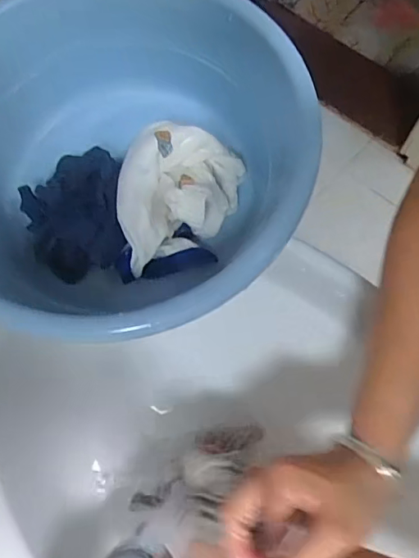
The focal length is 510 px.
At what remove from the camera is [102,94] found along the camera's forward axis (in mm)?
548

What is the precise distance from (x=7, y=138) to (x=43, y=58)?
4.47 inches

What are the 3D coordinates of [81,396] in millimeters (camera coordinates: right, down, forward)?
(-132, 122, 529)

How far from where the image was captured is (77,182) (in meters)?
0.48

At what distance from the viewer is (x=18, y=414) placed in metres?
0.50

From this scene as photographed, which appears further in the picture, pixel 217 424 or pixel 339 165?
pixel 339 165

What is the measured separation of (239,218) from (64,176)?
0.17m

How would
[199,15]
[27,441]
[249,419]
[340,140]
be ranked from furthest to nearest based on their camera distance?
1. [340,140]
2. [249,419]
3. [27,441]
4. [199,15]

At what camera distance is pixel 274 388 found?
55.2 cm

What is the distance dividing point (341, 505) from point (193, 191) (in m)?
0.27

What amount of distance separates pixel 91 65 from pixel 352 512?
1.525 ft

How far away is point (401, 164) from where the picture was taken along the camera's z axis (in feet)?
4.90

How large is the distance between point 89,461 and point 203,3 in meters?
0.47

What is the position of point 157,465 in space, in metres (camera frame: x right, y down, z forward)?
(-0.056, 0.201, 0.557)

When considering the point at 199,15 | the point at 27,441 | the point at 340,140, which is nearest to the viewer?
the point at 199,15

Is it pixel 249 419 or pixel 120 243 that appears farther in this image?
pixel 249 419

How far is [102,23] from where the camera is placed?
1.544 ft

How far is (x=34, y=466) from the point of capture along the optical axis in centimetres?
50.9

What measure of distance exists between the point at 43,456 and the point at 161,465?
124 millimetres

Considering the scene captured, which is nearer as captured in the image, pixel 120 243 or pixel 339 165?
pixel 120 243

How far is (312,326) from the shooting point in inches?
20.28

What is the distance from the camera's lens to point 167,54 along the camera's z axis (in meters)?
0.50

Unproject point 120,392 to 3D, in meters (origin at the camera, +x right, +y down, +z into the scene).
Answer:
(-0.095, 0.120, 0.542)
